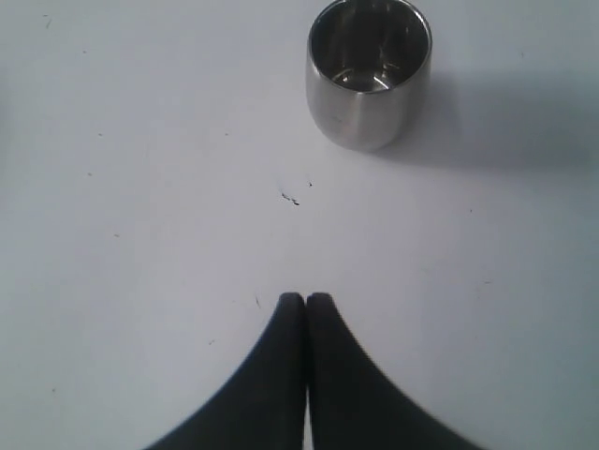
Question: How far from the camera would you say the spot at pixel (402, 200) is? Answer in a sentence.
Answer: The depth is 30.1 cm.

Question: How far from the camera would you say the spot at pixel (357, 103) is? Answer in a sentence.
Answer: The depth is 25.3 cm.

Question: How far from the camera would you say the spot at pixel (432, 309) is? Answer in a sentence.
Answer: The depth is 27.2 cm.

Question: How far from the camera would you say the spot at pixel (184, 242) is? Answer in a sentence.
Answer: The depth is 30.3 cm.

